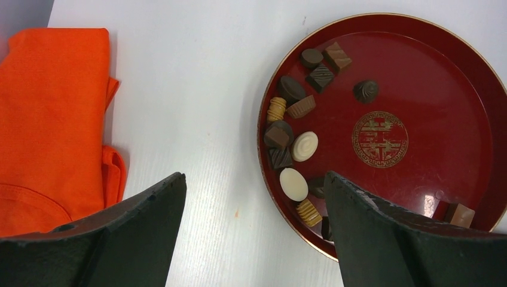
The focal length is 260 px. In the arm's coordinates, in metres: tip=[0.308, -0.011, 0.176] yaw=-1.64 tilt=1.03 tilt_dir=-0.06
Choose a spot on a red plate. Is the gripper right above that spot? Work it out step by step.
Red plate: pixel (440, 101)
Spot straight below the gripper: (257, 179)
Error right in the picture ≈ 0.231 m
Error up in the picture ≈ 0.095 m
Picture right, in the arm's axes = (cos(yaw), sin(yaw)) = (cos(-1.64), sin(-1.64)) = (-0.069, -0.998)
Picture up, in the arm's axes = (-sin(yaw), cos(yaw)) = (0.998, -0.069)
Move = error right * picture right + error up * picture up = 0.231 * (-0.069, -0.998) + 0.095 * (0.998, -0.069) = (0.079, -0.237) m
New position = tip + move = (0.308, -0.011) + (0.079, -0.237) = (0.387, -0.248) m
Distance to move = sqrt(0.079^2 + (-0.237)^2) = 0.250 m
Lined up (within 0.02 m)? 0.250 >= 0.02, so no
